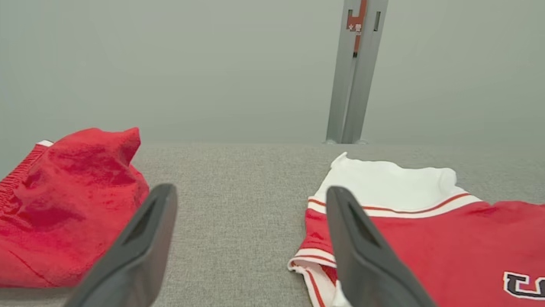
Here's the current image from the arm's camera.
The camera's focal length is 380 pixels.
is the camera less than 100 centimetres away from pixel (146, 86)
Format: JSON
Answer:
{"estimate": true}
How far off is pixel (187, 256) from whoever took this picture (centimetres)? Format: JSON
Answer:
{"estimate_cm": 28.0}
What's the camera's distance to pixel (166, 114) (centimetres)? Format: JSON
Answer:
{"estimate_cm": 76.2}
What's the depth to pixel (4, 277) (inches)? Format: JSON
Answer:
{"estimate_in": 8.8}
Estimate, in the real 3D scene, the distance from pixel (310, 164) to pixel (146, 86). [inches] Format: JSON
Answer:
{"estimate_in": 17.7}
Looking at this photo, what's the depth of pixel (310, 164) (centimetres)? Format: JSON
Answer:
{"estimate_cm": 42.7}
